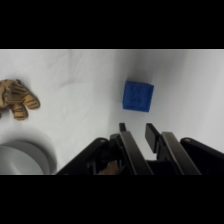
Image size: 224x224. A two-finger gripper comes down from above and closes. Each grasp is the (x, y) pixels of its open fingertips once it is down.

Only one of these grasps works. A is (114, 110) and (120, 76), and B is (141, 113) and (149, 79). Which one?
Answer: B

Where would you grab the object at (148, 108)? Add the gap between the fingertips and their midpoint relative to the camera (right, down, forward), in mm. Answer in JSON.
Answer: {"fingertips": [[119, 94], [153, 98]], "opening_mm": 78, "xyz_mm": [54, -39, 274]}

